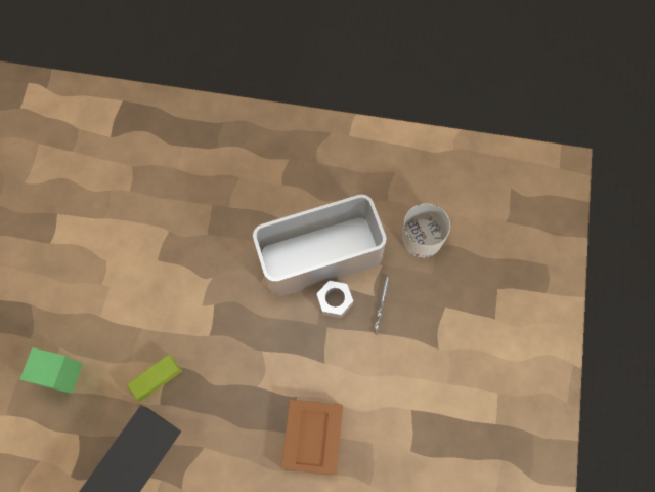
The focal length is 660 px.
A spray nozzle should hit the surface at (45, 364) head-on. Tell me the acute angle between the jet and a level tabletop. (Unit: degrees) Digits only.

90

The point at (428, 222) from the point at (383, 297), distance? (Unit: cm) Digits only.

11.7

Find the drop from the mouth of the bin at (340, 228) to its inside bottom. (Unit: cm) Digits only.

6.5

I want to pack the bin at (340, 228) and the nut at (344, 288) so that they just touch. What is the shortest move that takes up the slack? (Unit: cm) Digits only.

0.5

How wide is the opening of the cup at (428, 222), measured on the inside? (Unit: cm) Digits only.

5.4

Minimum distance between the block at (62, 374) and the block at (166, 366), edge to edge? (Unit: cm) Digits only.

6.5

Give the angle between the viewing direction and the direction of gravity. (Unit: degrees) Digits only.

19

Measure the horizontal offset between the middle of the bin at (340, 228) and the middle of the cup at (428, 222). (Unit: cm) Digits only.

13.2

